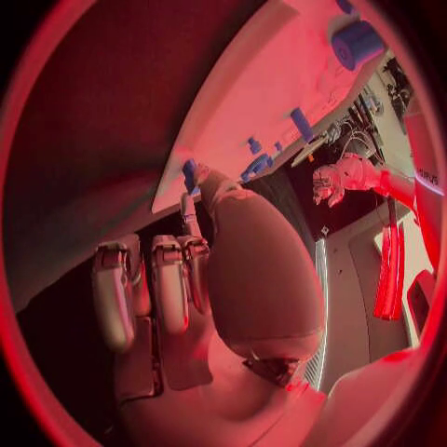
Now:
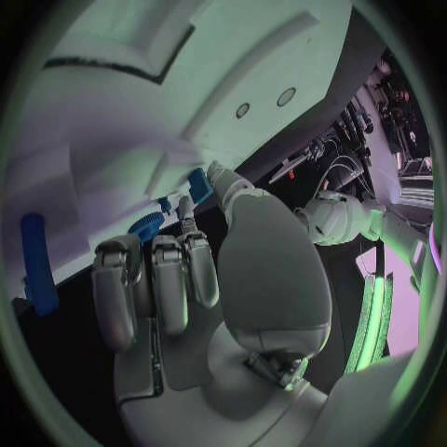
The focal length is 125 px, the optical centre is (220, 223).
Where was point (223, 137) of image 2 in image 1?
[313, 116]
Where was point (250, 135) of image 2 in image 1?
[317, 117]
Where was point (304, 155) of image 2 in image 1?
[323, 137]
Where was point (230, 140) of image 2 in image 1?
[313, 117]
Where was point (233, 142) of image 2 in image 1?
[312, 119]
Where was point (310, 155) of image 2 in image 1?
[328, 137]
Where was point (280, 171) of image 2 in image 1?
[301, 154]
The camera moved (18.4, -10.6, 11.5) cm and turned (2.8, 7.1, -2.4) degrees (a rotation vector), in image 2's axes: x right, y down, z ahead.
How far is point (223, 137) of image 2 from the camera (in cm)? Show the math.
Match in image 1: (313, 116)
Lens distortion: too large to triangulate
Depth by eye: about 10.7 cm
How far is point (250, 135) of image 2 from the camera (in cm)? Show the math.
Match in image 1: (317, 117)
Lens distortion: too large to triangulate
Depth by eye: about 13.3 cm
